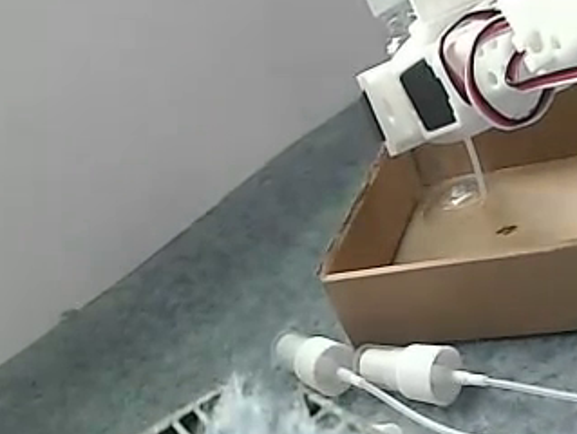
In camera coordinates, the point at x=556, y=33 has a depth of 26.4 centimetres.
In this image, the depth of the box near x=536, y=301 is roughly 32.1 centimetres.
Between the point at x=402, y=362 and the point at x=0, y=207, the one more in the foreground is the point at x=402, y=362.
